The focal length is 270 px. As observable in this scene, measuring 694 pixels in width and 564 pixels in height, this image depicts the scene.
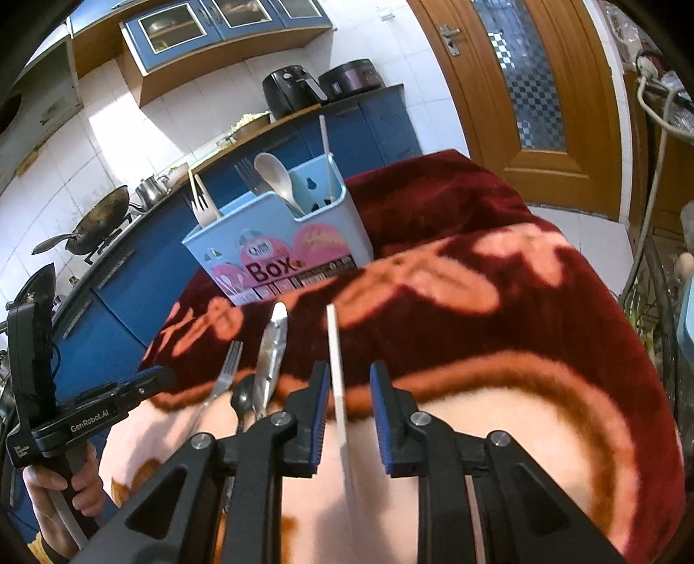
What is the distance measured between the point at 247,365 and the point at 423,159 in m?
0.443

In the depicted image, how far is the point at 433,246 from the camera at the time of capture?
8.82 inches

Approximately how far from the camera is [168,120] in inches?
31.76

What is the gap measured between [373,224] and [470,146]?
1.266 meters

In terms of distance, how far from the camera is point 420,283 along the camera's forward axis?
20.4cm

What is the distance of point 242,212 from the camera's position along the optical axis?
0.730ft

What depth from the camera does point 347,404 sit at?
154 mm

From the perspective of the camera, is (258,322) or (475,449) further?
(258,322)

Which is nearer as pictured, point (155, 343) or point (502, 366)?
point (502, 366)

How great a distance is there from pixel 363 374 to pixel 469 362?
0.067m

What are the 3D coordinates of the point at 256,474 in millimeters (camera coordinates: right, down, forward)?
(-23, 44, 54)

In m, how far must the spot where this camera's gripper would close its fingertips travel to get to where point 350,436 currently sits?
0.041

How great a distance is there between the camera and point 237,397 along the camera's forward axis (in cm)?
18.7

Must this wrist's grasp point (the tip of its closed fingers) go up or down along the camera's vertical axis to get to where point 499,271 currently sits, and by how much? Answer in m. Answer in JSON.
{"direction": "up", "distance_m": 0.058}

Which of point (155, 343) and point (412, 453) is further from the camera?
point (155, 343)

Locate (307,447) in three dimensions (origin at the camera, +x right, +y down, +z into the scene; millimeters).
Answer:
(-12, 45, 71)

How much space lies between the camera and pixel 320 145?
0.885m

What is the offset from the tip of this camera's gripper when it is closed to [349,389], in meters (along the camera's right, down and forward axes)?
(0.000, 0.019, 0.032)

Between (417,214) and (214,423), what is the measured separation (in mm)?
300

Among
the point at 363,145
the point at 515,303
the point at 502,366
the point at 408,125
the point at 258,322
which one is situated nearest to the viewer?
the point at 502,366

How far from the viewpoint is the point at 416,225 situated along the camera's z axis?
28.6 cm

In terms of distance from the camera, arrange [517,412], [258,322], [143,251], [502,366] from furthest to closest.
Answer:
[143,251]
[258,322]
[502,366]
[517,412]

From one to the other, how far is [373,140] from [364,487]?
4.203 ft

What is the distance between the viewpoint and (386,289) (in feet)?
0.712

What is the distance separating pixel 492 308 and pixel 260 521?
169 mm

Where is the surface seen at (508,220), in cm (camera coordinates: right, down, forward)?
(15.9, -8.0, 22.1)

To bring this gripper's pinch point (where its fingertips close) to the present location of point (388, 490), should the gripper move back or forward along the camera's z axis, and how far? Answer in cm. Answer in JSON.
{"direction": "back", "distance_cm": 2.3}
